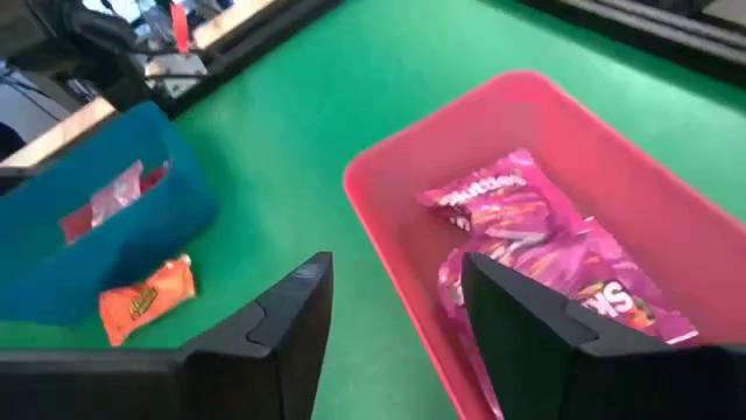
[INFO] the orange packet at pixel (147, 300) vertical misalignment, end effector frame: down 11 cm
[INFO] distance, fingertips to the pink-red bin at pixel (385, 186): 13 cm
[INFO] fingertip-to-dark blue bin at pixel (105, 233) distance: 26 cm
